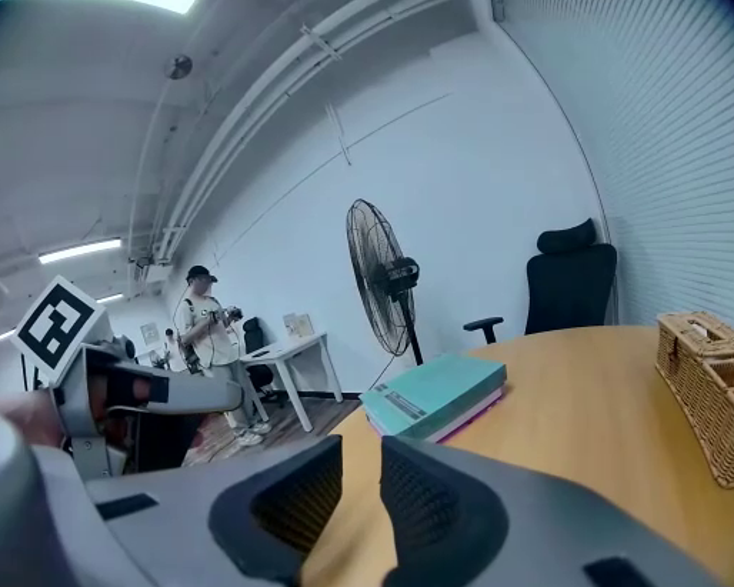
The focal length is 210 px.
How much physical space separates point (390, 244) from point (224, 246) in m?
2.598

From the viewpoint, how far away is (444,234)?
1.357 meters

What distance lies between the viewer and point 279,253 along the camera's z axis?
210.6cm

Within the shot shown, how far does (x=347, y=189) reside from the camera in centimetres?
164.8

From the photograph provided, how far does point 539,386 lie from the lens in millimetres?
327

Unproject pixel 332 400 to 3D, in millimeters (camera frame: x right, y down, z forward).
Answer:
(-368, 1104, 2037)

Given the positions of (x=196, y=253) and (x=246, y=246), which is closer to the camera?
(x=246, y=246)

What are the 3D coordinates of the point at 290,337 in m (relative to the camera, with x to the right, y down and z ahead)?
(-0.825, 0.463, 2.204)

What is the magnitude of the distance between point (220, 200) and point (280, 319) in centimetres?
189.6

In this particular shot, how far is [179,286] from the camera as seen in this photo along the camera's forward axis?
3764 mm

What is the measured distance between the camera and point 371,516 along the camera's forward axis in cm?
18.4

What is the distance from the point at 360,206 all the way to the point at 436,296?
78.3cm

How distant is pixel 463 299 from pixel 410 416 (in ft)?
3.984

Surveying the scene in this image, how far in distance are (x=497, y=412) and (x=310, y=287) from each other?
1.845 m

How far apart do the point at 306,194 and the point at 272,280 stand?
95.7 centimetres

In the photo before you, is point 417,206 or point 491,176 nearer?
point 491,176

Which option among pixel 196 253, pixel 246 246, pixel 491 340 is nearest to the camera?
pixel 491 340

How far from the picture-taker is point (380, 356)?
1.726 metres

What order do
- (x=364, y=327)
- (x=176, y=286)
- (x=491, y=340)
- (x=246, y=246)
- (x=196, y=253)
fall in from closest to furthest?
(x=491, y=340) < (x=364, y=327) < (x=246, y=246) < (x=196, y=253) < (x=176, y=286)

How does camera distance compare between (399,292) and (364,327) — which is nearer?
(399,292)

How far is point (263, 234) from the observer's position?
7.187 ft

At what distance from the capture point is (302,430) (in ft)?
5.305

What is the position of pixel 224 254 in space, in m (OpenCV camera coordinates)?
(-1.911, -0.573, 2.638)
